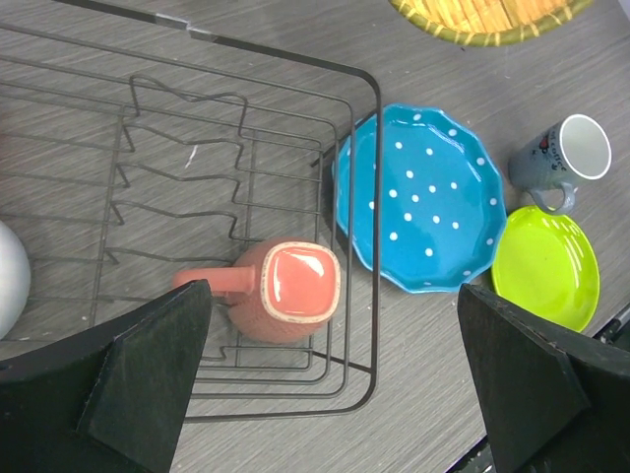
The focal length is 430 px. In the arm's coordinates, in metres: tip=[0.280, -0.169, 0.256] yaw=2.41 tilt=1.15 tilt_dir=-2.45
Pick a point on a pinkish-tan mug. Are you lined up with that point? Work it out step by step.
Pinkish-tan mug: at (278, 288)
Spot straight below the gripper: (275, 314)
Gap right in the picture ≈ 0.001 m
Gap up in the picture ≈ 0.016 m
Picture right, in the arm's axes = (cos(yaw), sin(yaw)) = (cos(2.41), sin(2.41)) = (-0.744, 0.668)
Picture up, in the arm's axes = (-sin(yaw), cos(yaw)) = (-0.668, -0.744)
Move = gap right × picture right + gap up × picture up = 0.001 × (-0.744, 0.668) + 0.016 × (-0.668, -0.744) = (-0.011, -0.011) m
Target = tip + move = (0.280, -0.169) + (-0.011, -0.011) = (0.269, -0.180) m
Distance to move = √((-0.011)² + (-0.011)²) = 0.016 m
Lined up (within 0.02 m)? 0.016 < 0.02, so yes
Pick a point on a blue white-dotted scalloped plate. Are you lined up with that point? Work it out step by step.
Blue white-dotted scalloped plate: at (443, 209)
Spot straight below the gripper: (275, 314)
Gap right in the picture ≈ 0.195 m
Gap up in the picture ≈ 0.123 m
Picture right, in the arm's axes = (cos(yaw), sin(yaw)) = (cos(2.41), sin(2.41)) = (-0.744, 0.668)
Picture up, in the arm's axes = (-sin(yaw), cos(yaw)) = (-0.668, -0.744)
Move = gap right × picture right + gap up × picture up = 0.195 × (-0.744, 0.668) + 0.123 × (-0.668, -0.744) = (-0.227, 0.039) m
Target = tip + move = (0.280, -0.169) + (-0.227, 0.039) = (0.053, -0.130) m
Distance to move = √((-0.227)² + 0.039²) = 0.230 m
Lined up (within 0.02 m)? 0.230 ≥ 0.02, so no
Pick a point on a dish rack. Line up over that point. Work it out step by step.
Dish rack: at (161, 153)
Spot straight below the gripper: (275, 314)
Gap right in the picture ≈ -0.085 m
Gap up in the picture ≈ 0.147 m
Picture right, in the arm's axes = (cos(yaw), sin(yaw)) = (cos(2.41), sin(2.41)) = (-0.744, 0.668)
Picture up, in the arm's axes = (-sin(yaw), cos(yaw)) = (-0.668, -0.744)
Move = gap right × picture right + gap up × picture up = -0.085 × (-0.744, 0.668) + 0.147 × (-0.668, -0.744) = (-0.035, -0.166) m
Target = tip + move = (0.280, -0.169) + (-0.035, -0.166) = (0.245, -0.335) m
Distance to move = √((-0.035)² + (-0.166)²) = 0.170 m
Lined up already (within 0.02 m)? 0.170 ≥ 0.02, so no
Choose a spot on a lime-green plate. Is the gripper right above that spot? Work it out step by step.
Lime-green plate: at (544, 268)
Spot straight below the gripper: (275, 314)
Gap right in the picture ≈ 0.328 m
Gap up in the picture ≈ 0.067 m
Picture right, in the arm's axes = (cos(yaw), sin(yaw)) = (cos(2.41), sin(2.41)) = (-0.744, 0.668)
Picture up, in the arm's axes = (-sin(yaw), cos(yaw)) = (-0.668, -0.744)
Move = gap right × picture right + gap up × picture up = 0.328 × (-0.744, 0.668) + 0.067 × (-0.668, -0.744) = (-0.289, 0.169) m
Target = tip + move = (0.280, -0.169) + (-0.289, 0.169) = (-0.009, 0.000) m
Distance to move = √((-0.289)² + 0.169²) = 0.335 m
Lined up (within 0.02 m)? 0.335 ≥ 0.02, so no
